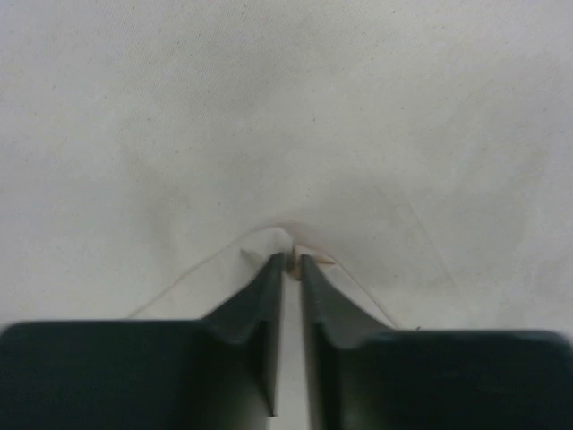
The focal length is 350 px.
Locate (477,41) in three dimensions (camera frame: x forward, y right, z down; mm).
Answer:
(136, 72, -70)

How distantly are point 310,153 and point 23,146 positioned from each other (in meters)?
0.131

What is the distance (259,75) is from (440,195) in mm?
94

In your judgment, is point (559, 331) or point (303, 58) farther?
point (559, 331)

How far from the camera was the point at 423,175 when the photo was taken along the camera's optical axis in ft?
0.502

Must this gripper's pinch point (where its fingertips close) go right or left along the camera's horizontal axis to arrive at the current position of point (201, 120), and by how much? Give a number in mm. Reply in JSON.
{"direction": "left", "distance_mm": 38}

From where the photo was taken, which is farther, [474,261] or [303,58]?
[474,261]

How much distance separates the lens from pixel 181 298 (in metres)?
0.180

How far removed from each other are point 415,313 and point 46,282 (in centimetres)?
19.1

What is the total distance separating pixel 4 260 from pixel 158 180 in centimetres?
9.7

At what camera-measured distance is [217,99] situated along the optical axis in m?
0.148

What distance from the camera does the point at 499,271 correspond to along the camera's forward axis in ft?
0.543

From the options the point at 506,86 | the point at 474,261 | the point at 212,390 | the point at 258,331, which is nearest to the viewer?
the point at 212,390

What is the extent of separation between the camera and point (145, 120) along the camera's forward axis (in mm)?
152

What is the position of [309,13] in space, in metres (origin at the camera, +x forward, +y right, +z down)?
(0.136, 0.006, -0.081)

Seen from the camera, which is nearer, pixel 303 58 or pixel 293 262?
pixel 303 58

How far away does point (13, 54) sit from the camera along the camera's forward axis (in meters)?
0.147

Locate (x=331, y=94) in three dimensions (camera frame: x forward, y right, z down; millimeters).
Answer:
(145, 16, -52)

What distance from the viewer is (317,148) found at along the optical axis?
15.2 centimetres

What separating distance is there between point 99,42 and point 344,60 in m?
0.101

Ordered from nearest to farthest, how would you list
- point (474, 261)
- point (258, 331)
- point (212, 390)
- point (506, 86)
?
1. point (212, 390)
2. point (258, 331)
3. point (506, 86)
4. point (474, 261)

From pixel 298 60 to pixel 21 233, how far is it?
0.158 m

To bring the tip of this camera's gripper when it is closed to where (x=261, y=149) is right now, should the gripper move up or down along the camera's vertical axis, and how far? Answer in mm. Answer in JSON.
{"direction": "up", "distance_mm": 49}

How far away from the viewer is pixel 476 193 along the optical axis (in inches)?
6.07

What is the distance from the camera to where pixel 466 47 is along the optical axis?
136 millimetres

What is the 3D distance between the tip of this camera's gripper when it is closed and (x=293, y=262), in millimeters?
20

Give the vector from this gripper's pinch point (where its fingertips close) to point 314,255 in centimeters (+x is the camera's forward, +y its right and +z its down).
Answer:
(1.8, 1.1, -0.1)
